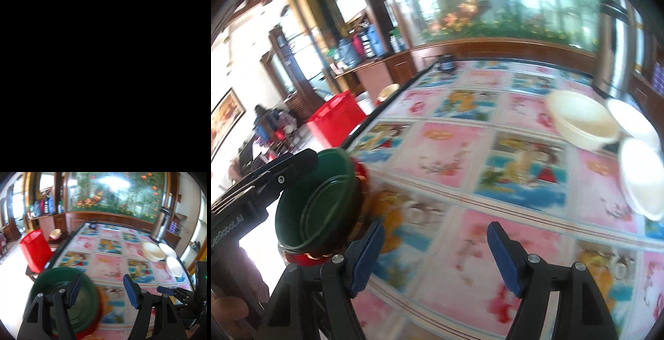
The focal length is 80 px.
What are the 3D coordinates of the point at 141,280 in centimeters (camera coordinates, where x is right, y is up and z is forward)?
(15.2, -9.2, 27.4)

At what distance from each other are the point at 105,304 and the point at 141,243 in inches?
17.63

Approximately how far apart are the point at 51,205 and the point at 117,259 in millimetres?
1573

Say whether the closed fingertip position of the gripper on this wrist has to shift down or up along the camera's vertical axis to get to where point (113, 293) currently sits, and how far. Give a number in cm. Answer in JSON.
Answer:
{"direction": "down", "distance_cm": 8.2}

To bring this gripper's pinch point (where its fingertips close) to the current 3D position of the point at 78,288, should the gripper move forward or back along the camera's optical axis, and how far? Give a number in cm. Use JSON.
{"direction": "back", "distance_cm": 3.6}

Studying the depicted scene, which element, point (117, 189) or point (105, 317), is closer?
point (105, 317)

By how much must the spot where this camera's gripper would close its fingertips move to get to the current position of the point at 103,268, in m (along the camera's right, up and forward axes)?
(0.005, -0.011, 0.175)

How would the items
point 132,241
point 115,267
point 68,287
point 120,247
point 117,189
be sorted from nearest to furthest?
point 68,287 → point 115,267 → point 120,247 → point 132,241 → point 117,189

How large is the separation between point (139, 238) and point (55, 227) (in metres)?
1.37

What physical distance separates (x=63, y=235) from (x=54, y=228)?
466 mm

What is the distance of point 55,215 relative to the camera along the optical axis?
3.490ft

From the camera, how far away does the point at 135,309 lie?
0.619 feet

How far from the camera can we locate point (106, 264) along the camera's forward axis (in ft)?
1.05

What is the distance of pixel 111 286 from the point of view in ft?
0.82

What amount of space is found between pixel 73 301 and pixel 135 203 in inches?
58.68

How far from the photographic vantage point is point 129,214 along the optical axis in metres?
1.18

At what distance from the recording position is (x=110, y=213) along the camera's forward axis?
3.841 ft

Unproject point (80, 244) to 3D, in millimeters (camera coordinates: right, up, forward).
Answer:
(-120, 68, 414)

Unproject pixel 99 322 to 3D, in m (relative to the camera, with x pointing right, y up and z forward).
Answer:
(-0.009, -0.176, 0.159)

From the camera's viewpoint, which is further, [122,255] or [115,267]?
[122,255]

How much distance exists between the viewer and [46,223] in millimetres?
1110

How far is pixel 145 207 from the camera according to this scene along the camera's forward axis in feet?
3.50

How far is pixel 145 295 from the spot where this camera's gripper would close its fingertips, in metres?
0.08

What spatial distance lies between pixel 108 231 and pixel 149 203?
46.63 inches

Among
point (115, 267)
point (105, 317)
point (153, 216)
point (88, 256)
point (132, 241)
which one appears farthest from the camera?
point (153, 216)

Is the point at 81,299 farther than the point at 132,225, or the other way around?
the point at 132,225

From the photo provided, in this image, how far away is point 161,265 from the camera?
13.41 inches
